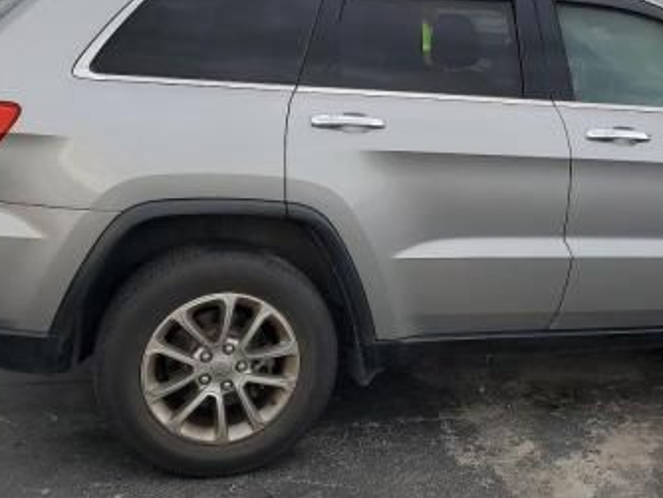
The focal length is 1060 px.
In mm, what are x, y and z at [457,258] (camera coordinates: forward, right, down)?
(3721, 446, 35)

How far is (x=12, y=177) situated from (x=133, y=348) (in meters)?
0.67

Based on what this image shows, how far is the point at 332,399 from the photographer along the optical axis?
4.56 meters

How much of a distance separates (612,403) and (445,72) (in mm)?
1719

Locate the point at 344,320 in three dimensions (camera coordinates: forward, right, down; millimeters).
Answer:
(3847, 49, 258)

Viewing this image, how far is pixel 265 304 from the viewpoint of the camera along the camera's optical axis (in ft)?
11.9

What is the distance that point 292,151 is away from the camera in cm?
354

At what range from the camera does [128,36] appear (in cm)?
359

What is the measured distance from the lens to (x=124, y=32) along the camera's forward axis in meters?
3.59

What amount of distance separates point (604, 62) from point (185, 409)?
6.55ft

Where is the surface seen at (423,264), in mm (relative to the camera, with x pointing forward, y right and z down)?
(3703, 325, 55)

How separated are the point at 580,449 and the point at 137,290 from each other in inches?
70.4

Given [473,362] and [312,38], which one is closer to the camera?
[312,38]

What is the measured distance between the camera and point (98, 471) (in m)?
3.89

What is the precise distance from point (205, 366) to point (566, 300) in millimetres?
1332

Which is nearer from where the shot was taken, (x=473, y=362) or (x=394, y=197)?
(x=394, y=197)

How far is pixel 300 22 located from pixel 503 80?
2.48 feet

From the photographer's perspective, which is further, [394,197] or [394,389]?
[394,389]

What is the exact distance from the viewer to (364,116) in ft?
11.8

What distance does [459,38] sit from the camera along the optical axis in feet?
12.4

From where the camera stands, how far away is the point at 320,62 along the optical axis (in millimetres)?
3675
